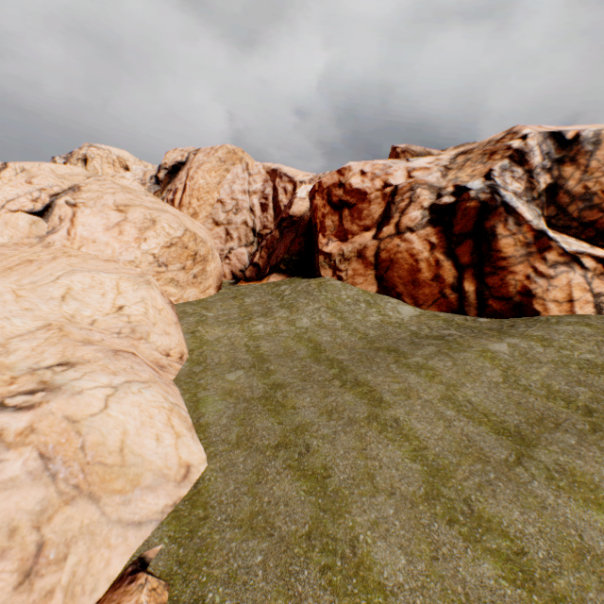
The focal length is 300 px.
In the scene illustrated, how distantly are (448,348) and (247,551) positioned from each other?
12388mm

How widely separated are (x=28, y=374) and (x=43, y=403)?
1.41 metres

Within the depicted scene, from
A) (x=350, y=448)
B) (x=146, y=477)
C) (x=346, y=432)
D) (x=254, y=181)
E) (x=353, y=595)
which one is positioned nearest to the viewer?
(x=353, y=595)

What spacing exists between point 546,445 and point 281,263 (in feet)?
91.6

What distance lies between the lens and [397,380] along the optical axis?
1240 centimetres

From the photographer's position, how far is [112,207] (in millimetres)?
25078

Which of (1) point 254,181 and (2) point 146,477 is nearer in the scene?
(2) point 146,477

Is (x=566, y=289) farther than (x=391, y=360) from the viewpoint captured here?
Yes

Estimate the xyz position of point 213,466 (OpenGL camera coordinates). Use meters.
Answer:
(-2.55, -4.75, -8.72)

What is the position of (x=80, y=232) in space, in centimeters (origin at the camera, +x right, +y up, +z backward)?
(-1764, 553, -2408)

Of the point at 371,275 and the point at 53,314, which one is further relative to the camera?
the point at 371,275

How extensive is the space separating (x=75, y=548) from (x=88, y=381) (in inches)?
164

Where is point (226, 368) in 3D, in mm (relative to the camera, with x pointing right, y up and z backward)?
(-3738, -3274, -14859)

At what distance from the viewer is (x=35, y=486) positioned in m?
6.26

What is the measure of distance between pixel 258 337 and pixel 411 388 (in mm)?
9782

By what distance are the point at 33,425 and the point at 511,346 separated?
17.7 meters

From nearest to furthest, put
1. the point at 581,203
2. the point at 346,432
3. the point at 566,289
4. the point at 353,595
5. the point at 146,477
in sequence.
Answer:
1. the point at 353,595
2. the point at 146,477
3. the point at 346,432
4. the point at 566,289
5. the point at 581,203

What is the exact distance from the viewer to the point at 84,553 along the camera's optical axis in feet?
19.5

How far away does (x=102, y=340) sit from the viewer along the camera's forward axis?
11773mm

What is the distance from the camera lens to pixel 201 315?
71.3 ft

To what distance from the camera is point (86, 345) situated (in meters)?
10.3

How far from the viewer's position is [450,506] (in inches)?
285

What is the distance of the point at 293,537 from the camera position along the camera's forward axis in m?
6.48
